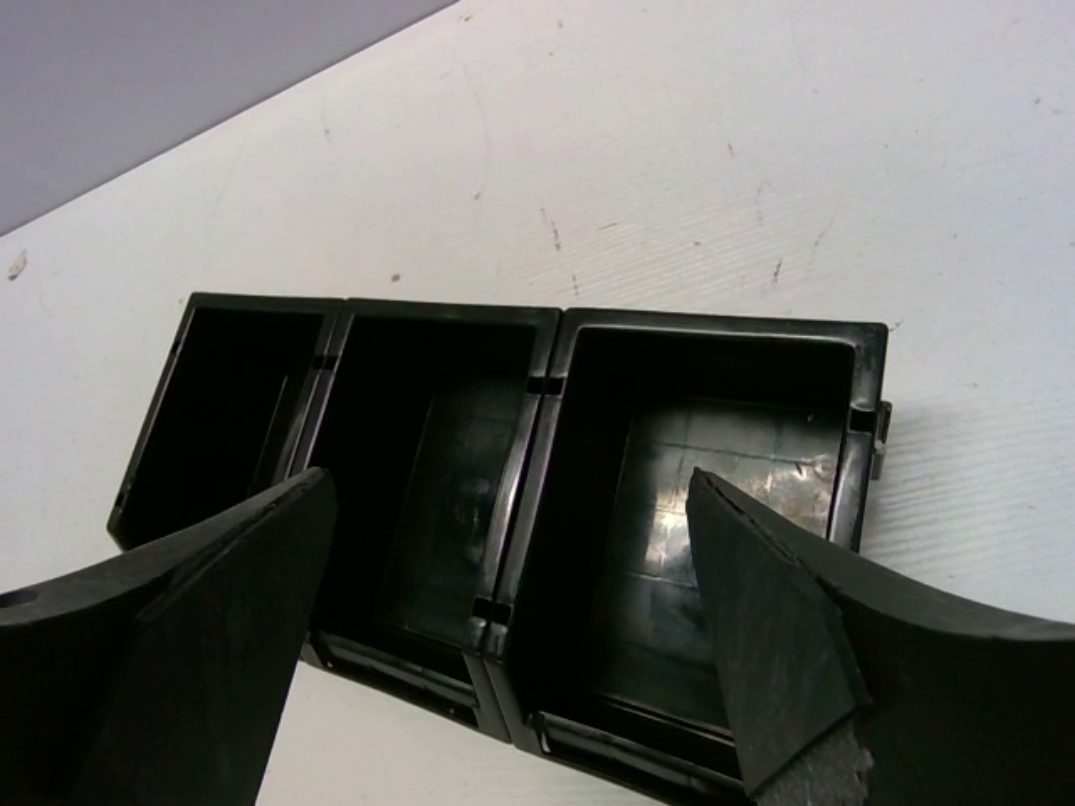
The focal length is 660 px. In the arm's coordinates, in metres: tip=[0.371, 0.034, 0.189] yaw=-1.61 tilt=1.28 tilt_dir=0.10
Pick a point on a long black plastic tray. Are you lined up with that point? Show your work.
Long black plastic tray: pixel (509, 588)
Going straight down, the gripper lands at: (684, 575)
Error right in the picture ≈ -0.050 m
Error up in the picture ≈ -0.011 m
Picture right, in the arm's axes = (cos(yaw), sin(yaw)) = (cos(-1.61), sin(-1.61)) = (-0.039, -0.999)
Picture up, in the arm's axes = (-sin(yaw), cos(yaw)) = (0.999, -0.039)
Move = error right × picture right + error up × picture up = -0.050 × (-0.039, -0.999) + (-0.011) × (0.999, -0.039) = (-0.009, 0.050) m
New position = tip + move = (0.371, 0.034) + (-0.009, 0.050) = (0.362, 0.084) m
Length of the move = √((-0.009)² + 0.050²) = 0.051 m
Lined up (within 0.02 m)? 0.051 ≥ 0.02, so no
